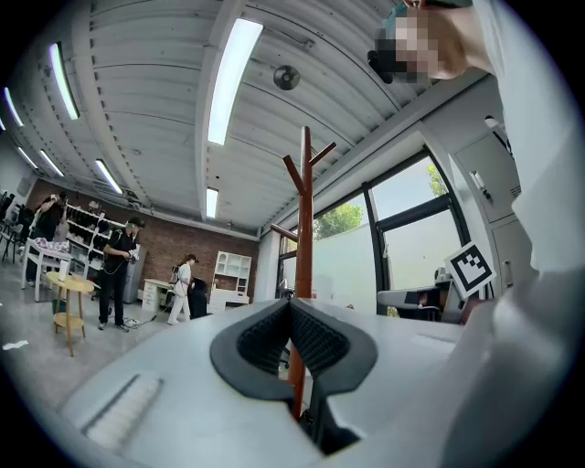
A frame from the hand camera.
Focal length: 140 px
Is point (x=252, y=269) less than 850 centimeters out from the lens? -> Yes.
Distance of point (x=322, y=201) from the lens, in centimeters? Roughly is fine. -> Its depth is about 243 centimeters.
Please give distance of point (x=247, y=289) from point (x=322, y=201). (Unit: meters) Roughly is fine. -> Close to 3.58 meters.
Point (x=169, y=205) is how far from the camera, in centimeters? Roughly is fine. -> I'd say 315 centimeters.
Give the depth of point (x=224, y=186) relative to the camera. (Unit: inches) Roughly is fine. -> Looks like 104 inches.
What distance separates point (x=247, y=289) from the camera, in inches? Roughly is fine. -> About 165 inches from the camera.
